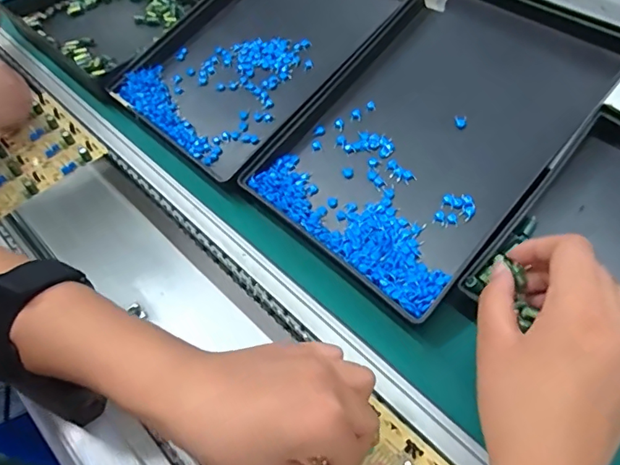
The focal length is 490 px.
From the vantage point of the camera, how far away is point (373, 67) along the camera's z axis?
1.461 feet

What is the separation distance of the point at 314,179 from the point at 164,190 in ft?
0.462

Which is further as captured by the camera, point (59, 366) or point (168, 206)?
point (168, 206)

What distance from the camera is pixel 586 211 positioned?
345 millimetres

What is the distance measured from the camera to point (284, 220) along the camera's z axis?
0.391m

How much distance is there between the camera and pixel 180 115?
48.4 centimetres

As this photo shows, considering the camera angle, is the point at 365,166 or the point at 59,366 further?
the point at 365,166

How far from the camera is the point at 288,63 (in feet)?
1.552

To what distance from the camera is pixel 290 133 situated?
42.6 cm

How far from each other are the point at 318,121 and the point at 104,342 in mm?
264

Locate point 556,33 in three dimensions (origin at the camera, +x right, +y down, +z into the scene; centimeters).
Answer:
(21.0, -17.0, 40.2)

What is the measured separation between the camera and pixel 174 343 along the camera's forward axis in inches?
10.67

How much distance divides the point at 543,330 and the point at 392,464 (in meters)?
0.144

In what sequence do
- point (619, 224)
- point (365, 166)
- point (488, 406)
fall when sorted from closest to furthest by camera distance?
1. point (488, 406)
2. point (619, 224)
3. point (365, 166)

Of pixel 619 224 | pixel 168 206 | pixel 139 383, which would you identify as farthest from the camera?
pixel 168 206

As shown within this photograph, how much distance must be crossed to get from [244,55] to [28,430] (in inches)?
23.26

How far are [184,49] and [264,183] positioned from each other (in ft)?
0.678

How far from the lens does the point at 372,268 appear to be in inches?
14.08

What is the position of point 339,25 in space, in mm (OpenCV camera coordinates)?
(29, -206, 476)

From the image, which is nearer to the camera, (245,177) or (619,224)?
(619,224)

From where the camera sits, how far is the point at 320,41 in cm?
47.6

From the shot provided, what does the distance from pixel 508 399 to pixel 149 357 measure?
177 millimetres

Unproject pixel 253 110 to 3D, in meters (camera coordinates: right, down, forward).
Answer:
(-0.053, -0.116, 0.460)
